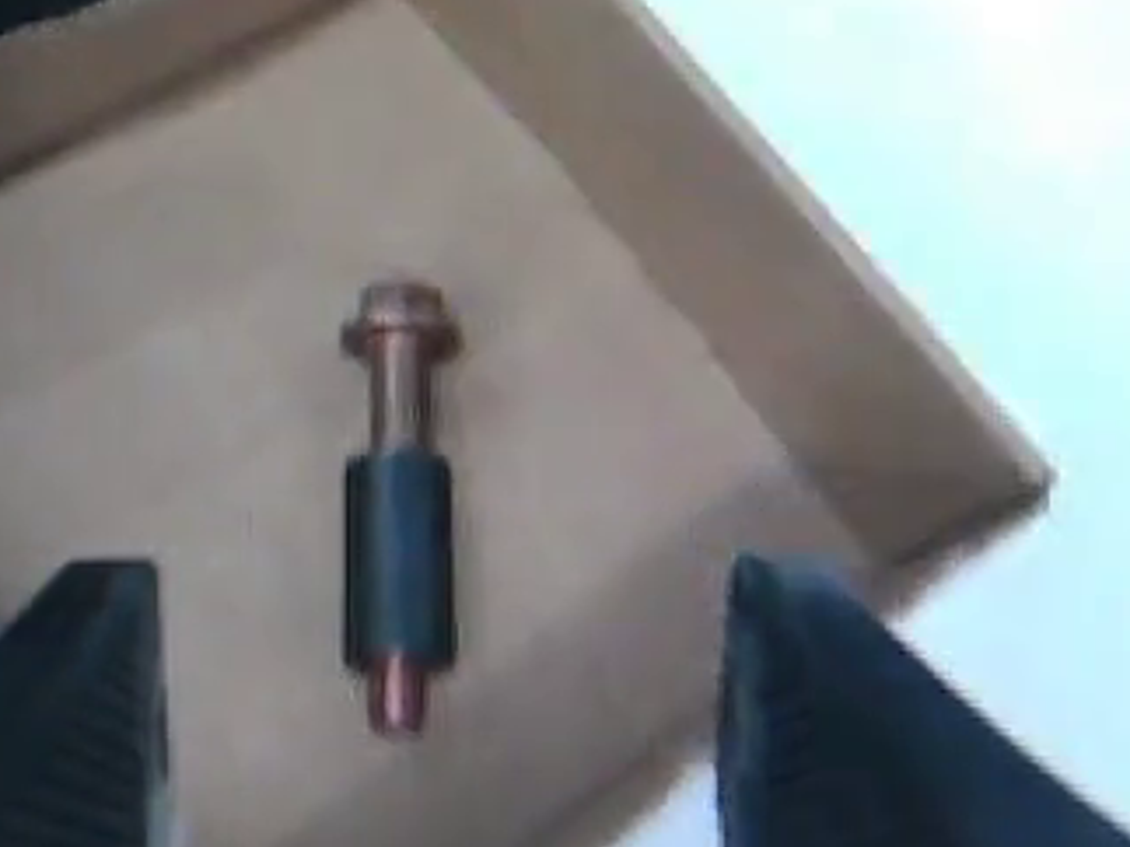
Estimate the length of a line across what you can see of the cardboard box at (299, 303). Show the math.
Real size ~ 16.0 cm
Endpoints: (102, 8), (639, 814)
Size in the image = sqrt((639 - 102)**2 + (814 - 8)**2) = 969 px
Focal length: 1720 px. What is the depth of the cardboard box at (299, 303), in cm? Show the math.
Distance = focal length * real size / size in the image = 1720 * 16.0 / 969 = 28.4 cm
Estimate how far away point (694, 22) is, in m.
0.353
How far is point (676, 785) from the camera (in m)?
0.273
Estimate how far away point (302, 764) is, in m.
0.274
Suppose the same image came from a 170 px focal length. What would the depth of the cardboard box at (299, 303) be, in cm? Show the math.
Distance = focal length * real size / size in the image = 170 * 16.0 / 969 = 2.8 cm
